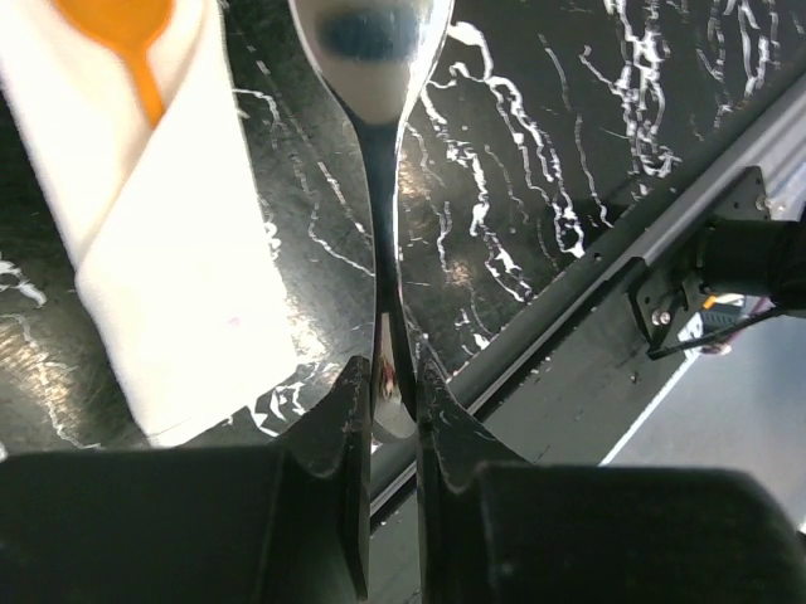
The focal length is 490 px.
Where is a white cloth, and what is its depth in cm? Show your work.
Location: (155, 208)
Edges: (112, 53), (200, 432)
Size in pixels = sqrt((200 - 112)^2 + (432 - 53)^2) = 389 px
True size ≈ 15.9 cm
Distance from the camera = focal length * true size / size in pixels = 490 * 15.9 / 389 = 20.0 cm
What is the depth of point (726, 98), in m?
0.424
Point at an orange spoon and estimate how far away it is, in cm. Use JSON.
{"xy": [124, 25], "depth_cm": 17.9}
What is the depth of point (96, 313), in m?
0.195
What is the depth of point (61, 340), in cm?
21.4
